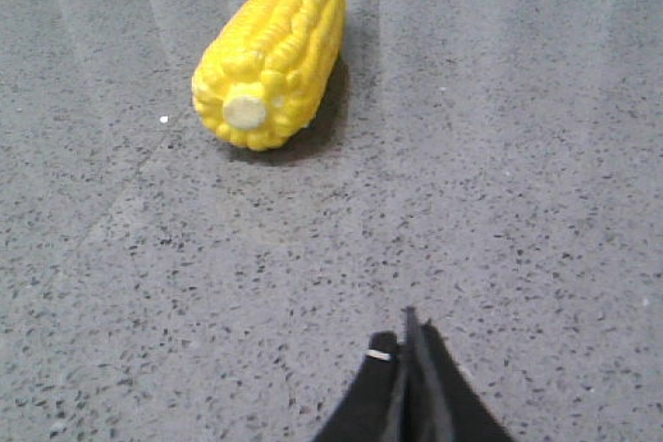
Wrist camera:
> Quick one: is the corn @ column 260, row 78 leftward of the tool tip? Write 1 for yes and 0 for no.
1
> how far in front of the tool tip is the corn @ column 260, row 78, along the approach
roughly 13.9 centimeters
